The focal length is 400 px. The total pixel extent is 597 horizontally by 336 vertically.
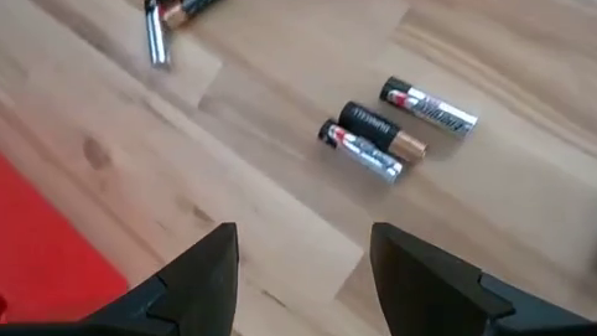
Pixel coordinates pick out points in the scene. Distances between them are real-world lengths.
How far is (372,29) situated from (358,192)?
0.095m

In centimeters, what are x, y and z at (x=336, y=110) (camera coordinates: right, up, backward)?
(2.2, 3.3, -23.9)

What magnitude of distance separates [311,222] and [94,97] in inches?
7.78

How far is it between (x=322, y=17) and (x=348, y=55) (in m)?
0.030

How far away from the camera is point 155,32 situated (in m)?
0.272

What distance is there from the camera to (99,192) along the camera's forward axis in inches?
11.53

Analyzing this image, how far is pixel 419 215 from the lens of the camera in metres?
0.220

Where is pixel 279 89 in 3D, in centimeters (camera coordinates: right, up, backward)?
(-1.2, 4.9, -25.2)

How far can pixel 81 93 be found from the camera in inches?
12.09

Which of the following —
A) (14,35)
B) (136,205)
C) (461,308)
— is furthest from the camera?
(14,35)

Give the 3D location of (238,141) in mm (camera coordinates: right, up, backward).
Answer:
(-39, 17, -259)

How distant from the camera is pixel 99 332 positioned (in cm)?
3.4

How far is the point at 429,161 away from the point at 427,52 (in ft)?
0.197

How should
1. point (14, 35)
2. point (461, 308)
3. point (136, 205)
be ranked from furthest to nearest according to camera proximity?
point (14, 35) > point (136, 205) > point (461, 308)

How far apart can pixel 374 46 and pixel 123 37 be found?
190 millimetres

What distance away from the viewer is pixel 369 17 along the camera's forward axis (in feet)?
0.778

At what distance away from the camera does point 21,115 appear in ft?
1.078

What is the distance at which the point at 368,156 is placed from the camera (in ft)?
0.719

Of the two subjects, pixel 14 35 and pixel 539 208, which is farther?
pixel 14 35

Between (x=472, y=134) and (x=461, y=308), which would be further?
(x=472, y=134)

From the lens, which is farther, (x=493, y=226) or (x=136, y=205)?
(x=136, y=205)

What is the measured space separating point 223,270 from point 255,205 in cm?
17.2

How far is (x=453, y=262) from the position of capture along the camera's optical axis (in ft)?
0.272
